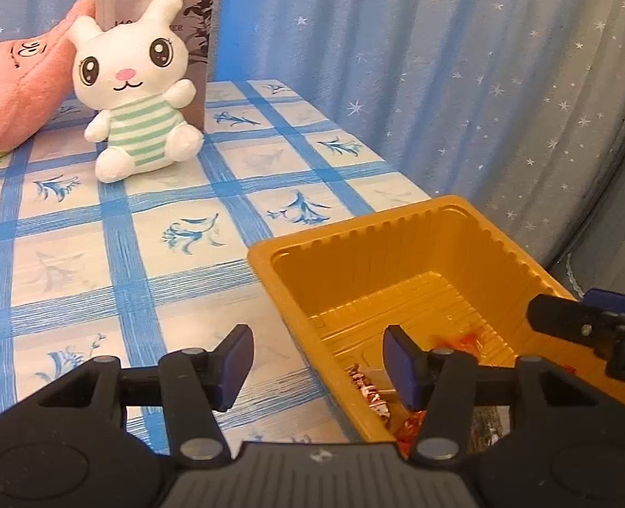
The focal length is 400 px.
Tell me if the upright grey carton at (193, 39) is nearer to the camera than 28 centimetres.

no

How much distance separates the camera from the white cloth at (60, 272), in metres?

0.281 metres

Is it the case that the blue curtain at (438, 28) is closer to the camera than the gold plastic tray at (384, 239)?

no

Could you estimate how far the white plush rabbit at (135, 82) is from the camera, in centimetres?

33.0 centimetres

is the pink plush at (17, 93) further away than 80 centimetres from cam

no

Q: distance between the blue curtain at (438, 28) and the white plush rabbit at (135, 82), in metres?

0.549 metres

